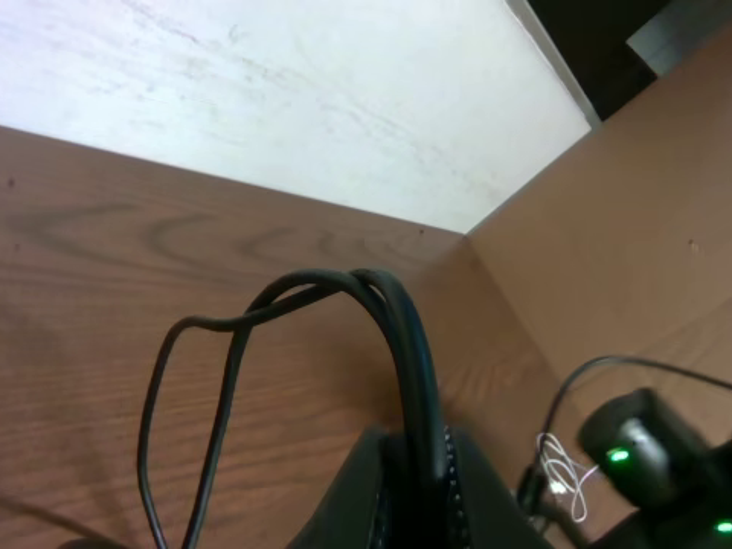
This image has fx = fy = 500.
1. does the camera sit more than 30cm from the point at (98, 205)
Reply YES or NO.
YES
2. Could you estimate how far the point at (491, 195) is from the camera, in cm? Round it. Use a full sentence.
Measured from the camera, the point at (491, 195) is 100cm away.
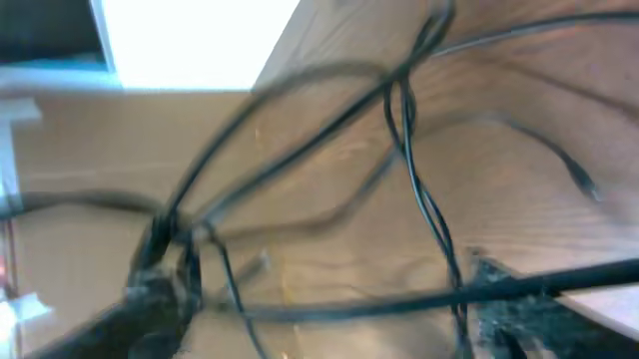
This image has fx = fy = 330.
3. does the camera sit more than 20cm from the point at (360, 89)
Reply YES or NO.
YES
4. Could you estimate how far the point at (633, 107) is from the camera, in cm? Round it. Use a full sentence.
Measured from the camera, the point at (633, 107) is 24cm away.
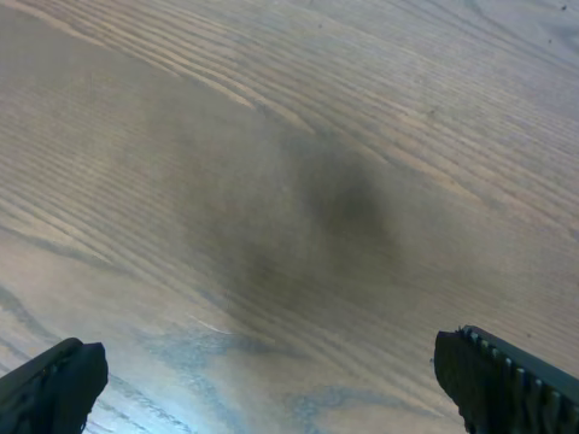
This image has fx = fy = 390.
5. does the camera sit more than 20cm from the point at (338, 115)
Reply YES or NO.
YES
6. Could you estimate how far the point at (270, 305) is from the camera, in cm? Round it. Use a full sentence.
Measured from the camera, the point at (270, 305) is 30cm away.
